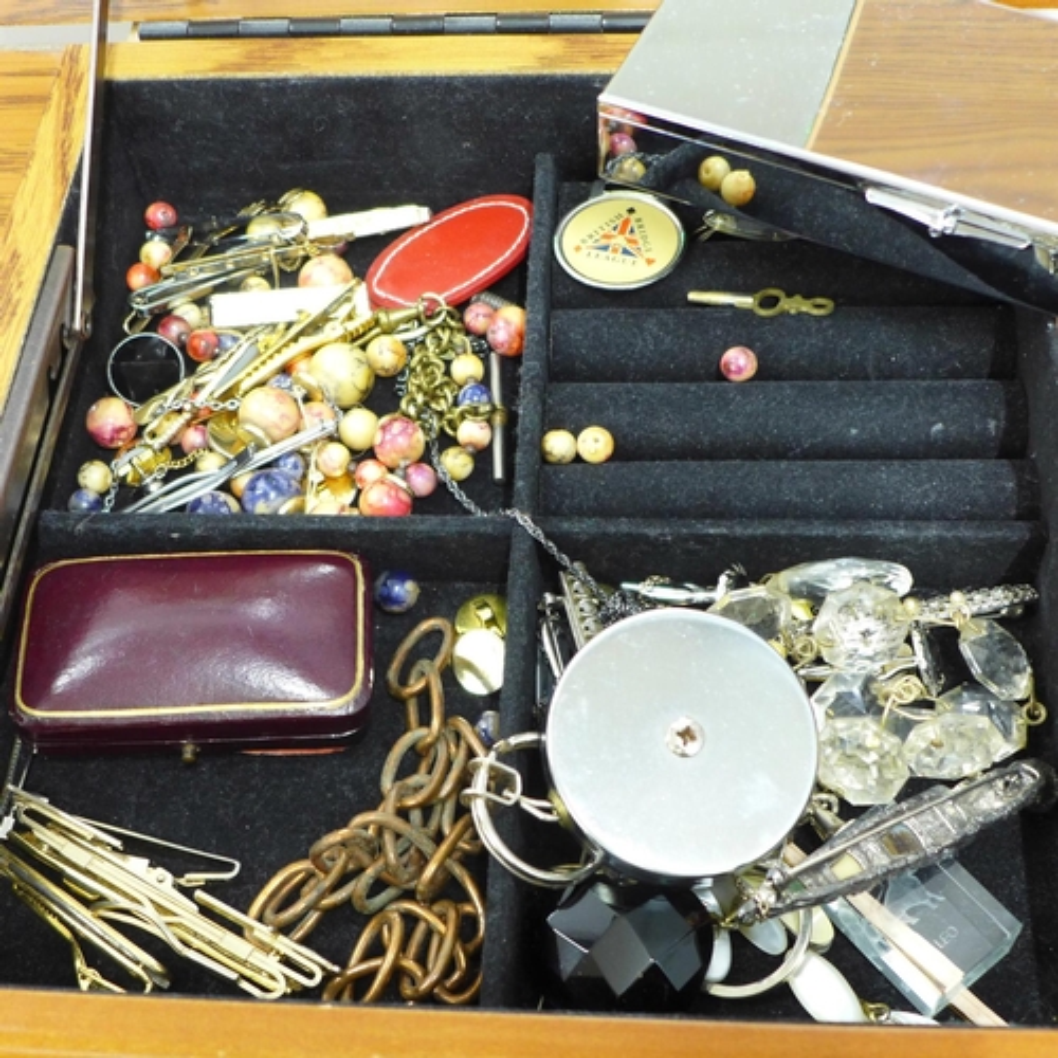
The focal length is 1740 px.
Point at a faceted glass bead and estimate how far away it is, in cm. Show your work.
Location: (633, 944)
Edge pixels: (549, 923), (705, 959)
Apparent size = √((705 - 549)² + (959 - 923)²) = 160 px
Physical size ≈ 3.1 cm
Depth = focal length × physical size / apparent size = 1740 × 3.1 / 160 = 33.7 cm
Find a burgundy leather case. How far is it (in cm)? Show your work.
Location: (195, 650)
Edge pixels: (17, 663), (369, 642)
Apparent size = √((369 - 17)² + (663 - 642)²) = 353 px
Physical size ≈ 7.6 cm
Depth = focal length × physical size / apparent size = 1740 × 7.6 / 353 = 37.5 cm
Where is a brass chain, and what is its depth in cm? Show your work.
Location: (403, 855)
Edge pixels: (373, 999), (441, 618)
Apparent size = √((441 - 373)² + (999 - 618)²) = 387 px
Physical size ≈ 8.2 cm
Depth = focal length × physical size / apparent size = 1740 × 8.2 / 387 = 36.9 cm
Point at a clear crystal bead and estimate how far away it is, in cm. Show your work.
Location: (841, 576)
Edge pixels: (769, 580), (910, 574)
Apparent size = √((910 - 769)² + (580 - 574)²) = 141 px
Physical size ≈ 3.1 cm
Depth = focal length × physical size / apparent size = 1740 × 3.1 / 141 = 38.3 cm
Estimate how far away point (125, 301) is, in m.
0.45
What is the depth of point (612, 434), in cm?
41.2
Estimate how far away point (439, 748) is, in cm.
37.9
